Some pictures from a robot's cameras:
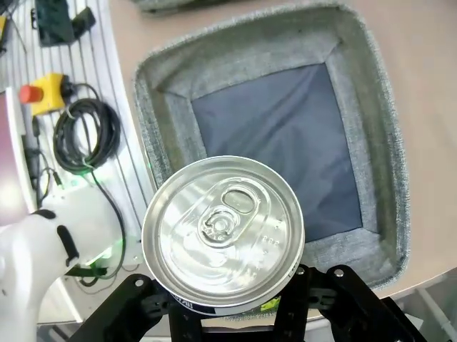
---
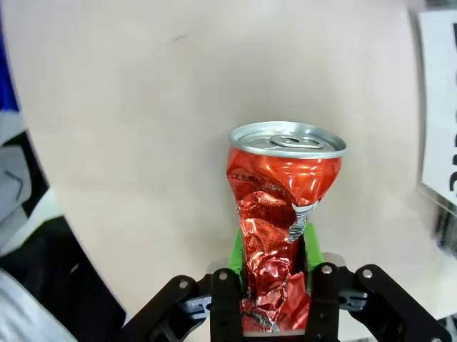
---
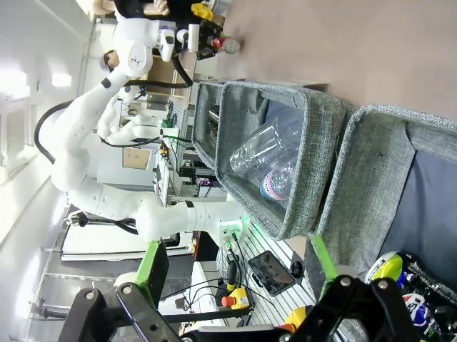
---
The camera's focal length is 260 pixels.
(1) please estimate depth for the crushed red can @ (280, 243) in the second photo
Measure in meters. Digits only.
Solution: 0.111
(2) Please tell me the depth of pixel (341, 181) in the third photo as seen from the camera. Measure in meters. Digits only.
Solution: 0.257
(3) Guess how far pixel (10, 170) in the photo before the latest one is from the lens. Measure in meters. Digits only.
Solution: 0.626
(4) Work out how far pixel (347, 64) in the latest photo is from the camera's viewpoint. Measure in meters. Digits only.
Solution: 0.343
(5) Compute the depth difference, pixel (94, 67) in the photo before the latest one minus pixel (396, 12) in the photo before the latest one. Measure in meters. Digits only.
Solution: 0.046
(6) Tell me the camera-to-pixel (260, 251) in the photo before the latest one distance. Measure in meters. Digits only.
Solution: 0.112
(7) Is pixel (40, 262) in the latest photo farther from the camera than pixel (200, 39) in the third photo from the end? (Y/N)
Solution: Y
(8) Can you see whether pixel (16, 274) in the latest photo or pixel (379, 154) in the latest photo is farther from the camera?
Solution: pixel (16, 274) in the latest photo
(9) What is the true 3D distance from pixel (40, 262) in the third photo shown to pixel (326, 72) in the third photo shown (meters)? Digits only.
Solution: 3.924
